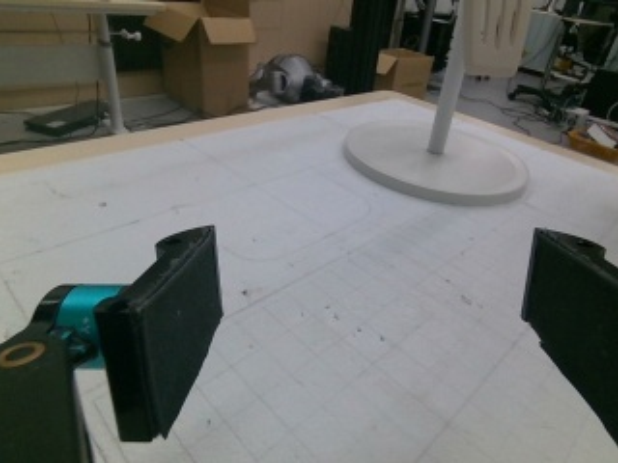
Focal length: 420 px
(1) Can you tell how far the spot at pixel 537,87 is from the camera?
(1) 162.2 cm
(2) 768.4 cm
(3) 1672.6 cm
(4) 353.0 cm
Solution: 4
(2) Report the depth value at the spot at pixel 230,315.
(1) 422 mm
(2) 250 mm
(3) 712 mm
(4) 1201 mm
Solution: 2
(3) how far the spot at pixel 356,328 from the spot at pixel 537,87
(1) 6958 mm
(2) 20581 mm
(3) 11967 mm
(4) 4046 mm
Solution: 4
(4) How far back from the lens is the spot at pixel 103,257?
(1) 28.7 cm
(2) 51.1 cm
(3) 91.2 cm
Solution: 1
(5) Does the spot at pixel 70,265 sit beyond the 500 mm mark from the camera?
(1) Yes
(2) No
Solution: 2
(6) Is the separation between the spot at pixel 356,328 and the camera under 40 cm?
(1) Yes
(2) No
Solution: 1
